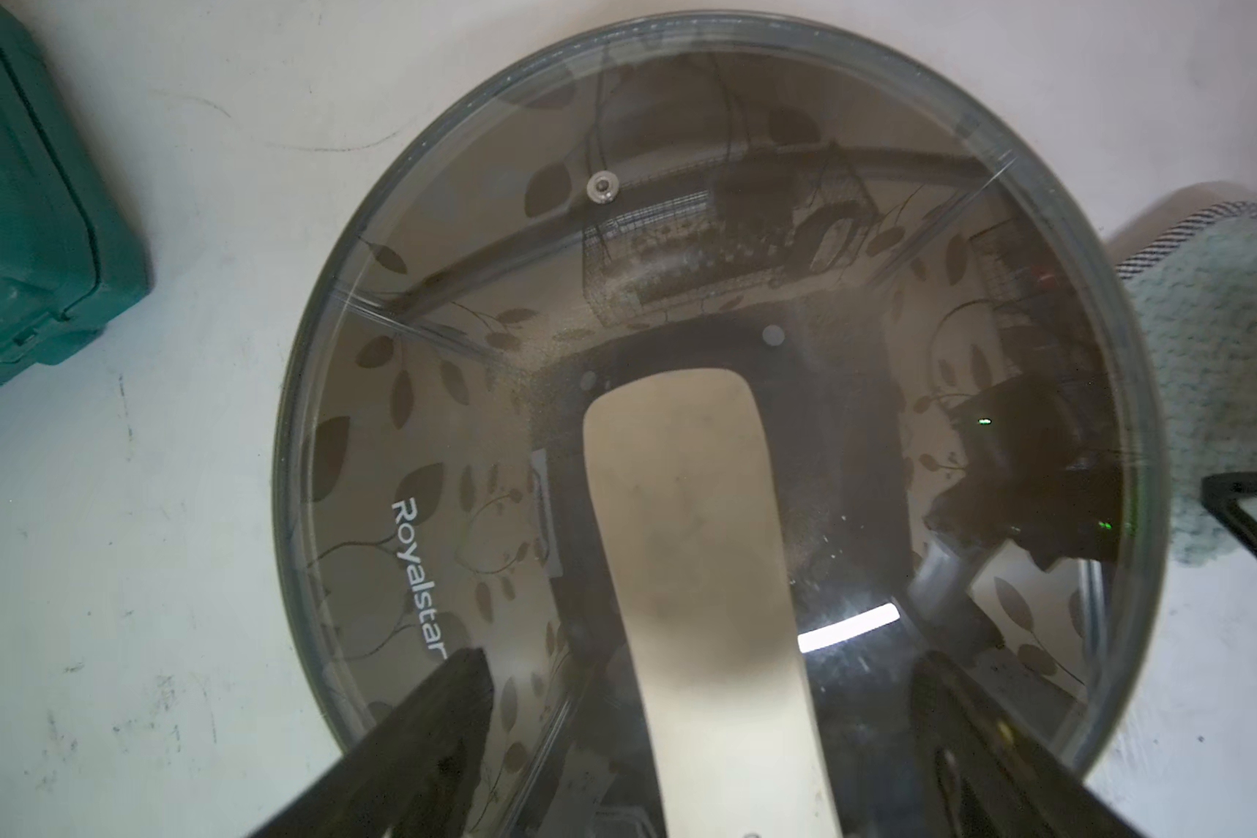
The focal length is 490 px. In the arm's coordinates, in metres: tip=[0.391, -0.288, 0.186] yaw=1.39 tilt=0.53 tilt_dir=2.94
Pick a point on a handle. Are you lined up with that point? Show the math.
Handle: pixel (686, 530)
Where the gripper would land: (701, 637)
Error right in the image ≈ -0.003 m
Error up in the image ≈ 0.024 m
Image right, in the arm's axes = (cos(yaw), sin(yaw)) = (cos(1.39), sin(1.39)) = (0.180, 0.984)
Image up, in the arm's axes = (-sin(yaw), cos(yaw)) = (-0.984, 0.180)
Move = error right × image right + error up × image up = -0.003 × (0.180, 0.984) + 0.024 × (-0.984, 0.180) = (-0.024, 0.001) m
Goal = tip + move = (0.391, -0.288) + (-0.024, 0.001) = (0.367, -0.287) m
Length of the move = √((-0.024)² + 0.001²) = 0.024 m
Lined up (within 0.02 m)? 0.024 ≥ 0.02, so no
